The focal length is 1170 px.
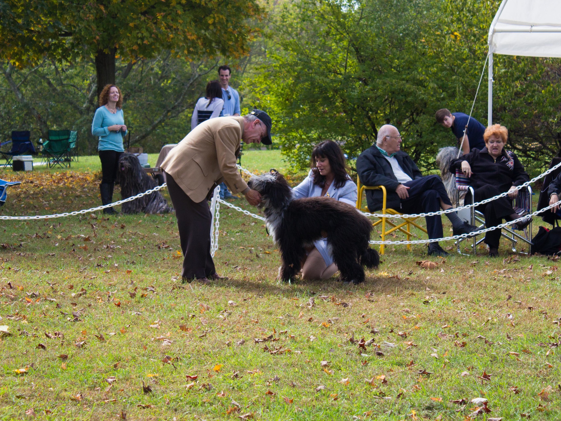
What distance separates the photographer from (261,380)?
21.8ft

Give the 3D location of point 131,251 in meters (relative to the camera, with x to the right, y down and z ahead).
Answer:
(-1.78, 0.50, 14.05)

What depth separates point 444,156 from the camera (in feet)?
52.4

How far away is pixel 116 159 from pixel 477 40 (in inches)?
344

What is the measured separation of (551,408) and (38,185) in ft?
76.3

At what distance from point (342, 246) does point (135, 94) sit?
1791 inches

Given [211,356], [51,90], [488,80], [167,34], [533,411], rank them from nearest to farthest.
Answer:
[533,411] → [211,356] → [488,80] → [167,34] → [51,90]

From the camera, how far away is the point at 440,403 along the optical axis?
605 centimetres

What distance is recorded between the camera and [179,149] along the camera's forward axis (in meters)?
10.5

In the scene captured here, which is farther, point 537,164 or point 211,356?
point 537,164

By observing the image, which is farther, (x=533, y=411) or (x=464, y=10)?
(x=464, y=10)

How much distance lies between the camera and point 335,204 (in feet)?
34.2

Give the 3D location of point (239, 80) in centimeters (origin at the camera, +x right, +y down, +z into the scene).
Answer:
(-206, -643, 5823)

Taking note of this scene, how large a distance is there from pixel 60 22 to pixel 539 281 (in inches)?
536

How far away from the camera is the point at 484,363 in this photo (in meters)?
7.00

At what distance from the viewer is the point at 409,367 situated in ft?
22.7

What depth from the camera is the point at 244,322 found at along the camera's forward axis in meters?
8.63

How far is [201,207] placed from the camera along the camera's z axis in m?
10.6

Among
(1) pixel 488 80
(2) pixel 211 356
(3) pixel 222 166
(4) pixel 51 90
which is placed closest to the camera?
(2) pixel 211 356

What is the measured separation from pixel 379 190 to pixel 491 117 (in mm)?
3886

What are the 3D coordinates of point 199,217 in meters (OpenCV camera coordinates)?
(-0.74, 0.06, 10.66)

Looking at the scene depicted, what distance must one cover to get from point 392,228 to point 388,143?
134cm

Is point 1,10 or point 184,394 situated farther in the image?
point 1,10
